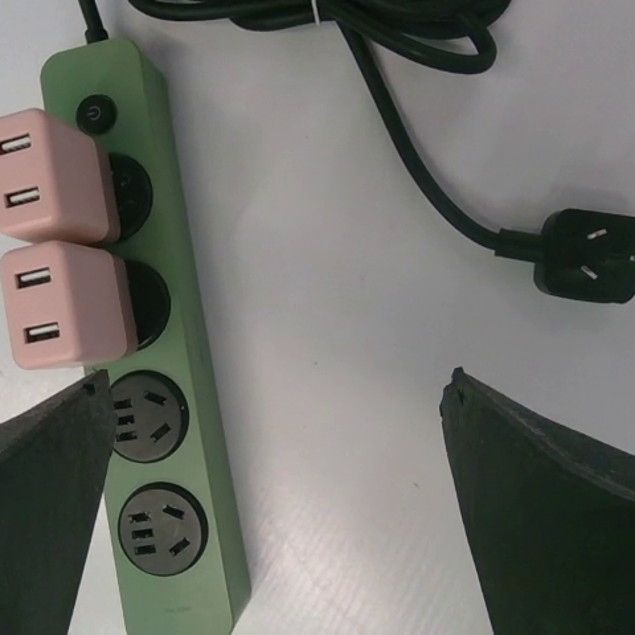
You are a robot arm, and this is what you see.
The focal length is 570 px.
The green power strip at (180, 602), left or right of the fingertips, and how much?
Left 4.0 cm
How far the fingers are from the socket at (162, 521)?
10.7 cm
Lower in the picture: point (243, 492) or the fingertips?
Point (243, 492)
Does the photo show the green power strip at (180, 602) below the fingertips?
Yes
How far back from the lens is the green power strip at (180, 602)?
22.3 cm
